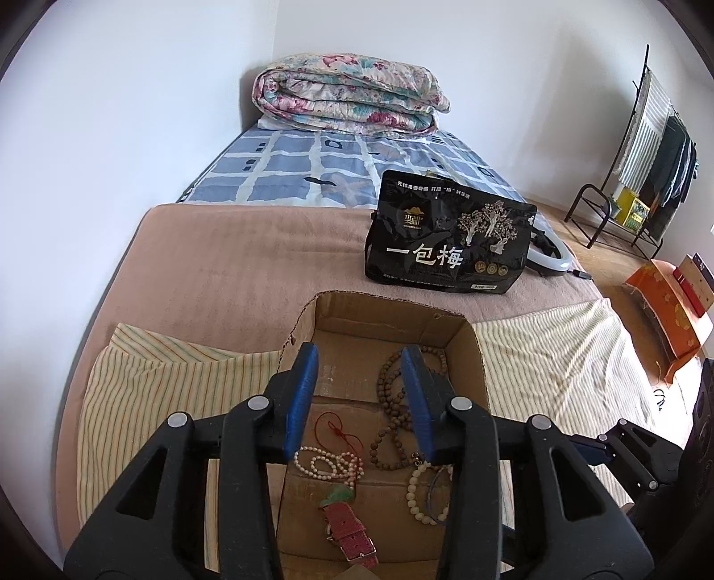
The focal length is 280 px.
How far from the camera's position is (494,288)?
38.6 cm

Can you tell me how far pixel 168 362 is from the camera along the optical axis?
0.760 ft

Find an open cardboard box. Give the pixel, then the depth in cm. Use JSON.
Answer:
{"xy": [469, 333], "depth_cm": 26.0}

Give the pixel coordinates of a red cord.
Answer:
(338, 431)

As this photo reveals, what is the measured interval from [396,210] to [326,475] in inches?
11.61

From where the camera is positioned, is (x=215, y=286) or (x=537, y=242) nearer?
(x=215, y=286)

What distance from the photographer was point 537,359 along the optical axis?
0.31 m

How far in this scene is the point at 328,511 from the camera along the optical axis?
14.1 centimetres

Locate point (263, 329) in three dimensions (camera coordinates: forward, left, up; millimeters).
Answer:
(294, 107, -55)

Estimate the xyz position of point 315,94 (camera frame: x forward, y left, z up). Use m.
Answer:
(0.809, 0.152, 0.664)

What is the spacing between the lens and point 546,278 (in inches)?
18.23

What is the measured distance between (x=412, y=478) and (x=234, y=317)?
25.6 centimetres

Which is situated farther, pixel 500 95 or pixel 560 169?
pixel 560 169

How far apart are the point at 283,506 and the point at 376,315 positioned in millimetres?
209

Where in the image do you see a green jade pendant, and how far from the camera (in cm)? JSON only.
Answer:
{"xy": [339, 494], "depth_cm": 17.9}

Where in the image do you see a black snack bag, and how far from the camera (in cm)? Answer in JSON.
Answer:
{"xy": [450, 239], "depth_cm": 35.2}

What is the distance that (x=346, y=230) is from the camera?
0.45 meters

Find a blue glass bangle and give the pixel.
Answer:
(431, 488)

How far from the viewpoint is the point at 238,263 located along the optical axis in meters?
0.36

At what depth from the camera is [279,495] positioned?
0.17m

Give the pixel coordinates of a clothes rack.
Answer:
[643, 164]

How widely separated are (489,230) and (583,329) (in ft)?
0.91

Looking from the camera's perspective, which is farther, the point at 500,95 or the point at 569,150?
the point at 569,150
